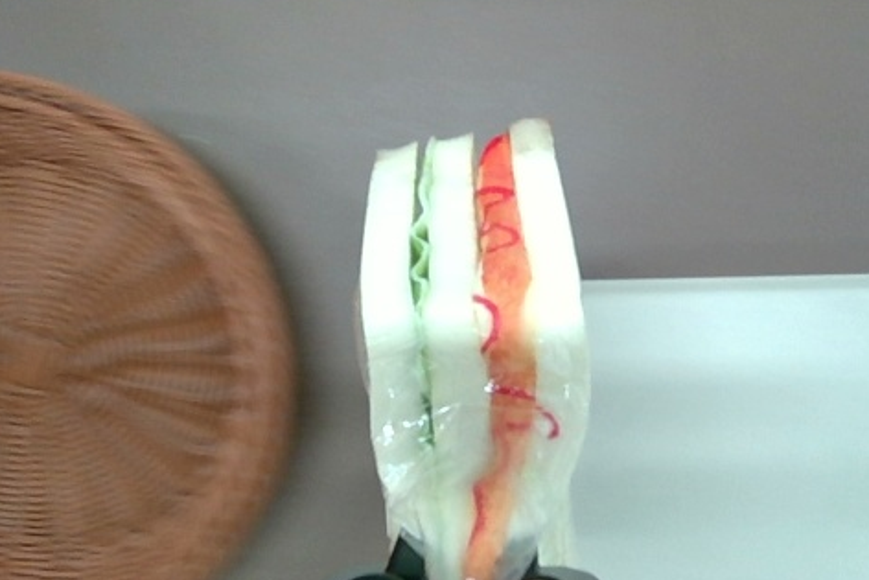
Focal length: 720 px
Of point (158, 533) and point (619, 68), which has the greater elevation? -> Point (158, 533)
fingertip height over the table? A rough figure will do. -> Approximately 25 cm
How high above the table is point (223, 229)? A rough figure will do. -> Approximately 6 cm
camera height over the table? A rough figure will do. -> Approximately 41 cm
